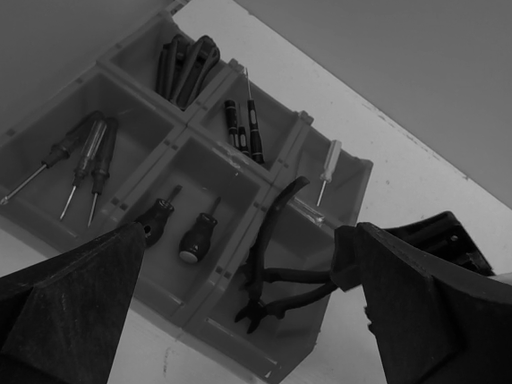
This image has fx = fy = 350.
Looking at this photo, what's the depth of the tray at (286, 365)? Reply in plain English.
0.359 meters from the camera.
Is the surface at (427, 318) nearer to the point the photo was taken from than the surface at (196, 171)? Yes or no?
Yes.
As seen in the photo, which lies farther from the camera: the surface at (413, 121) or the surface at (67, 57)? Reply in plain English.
the surface at (413, 121)
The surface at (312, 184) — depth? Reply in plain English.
Its depth is about 0.539 meters.
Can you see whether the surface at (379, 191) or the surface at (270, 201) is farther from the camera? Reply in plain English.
I think the surface at (379, 191).
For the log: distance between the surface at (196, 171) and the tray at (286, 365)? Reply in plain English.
Roughly 0.243 meters.
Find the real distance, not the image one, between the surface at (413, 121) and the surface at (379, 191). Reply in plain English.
0.195 meters or so.
